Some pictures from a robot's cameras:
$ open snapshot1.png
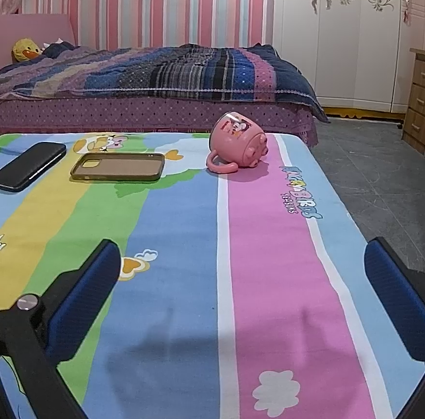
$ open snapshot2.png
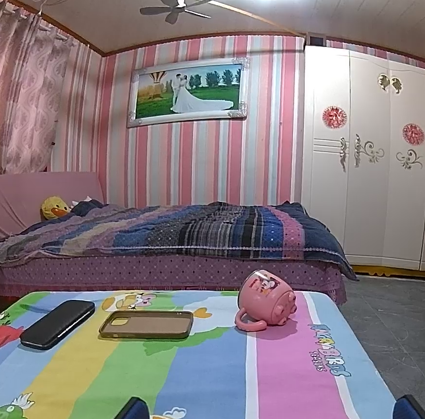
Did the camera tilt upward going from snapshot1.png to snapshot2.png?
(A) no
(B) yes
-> B
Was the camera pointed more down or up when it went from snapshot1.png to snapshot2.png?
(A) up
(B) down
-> A
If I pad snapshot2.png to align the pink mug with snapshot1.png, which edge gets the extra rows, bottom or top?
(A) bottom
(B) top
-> A
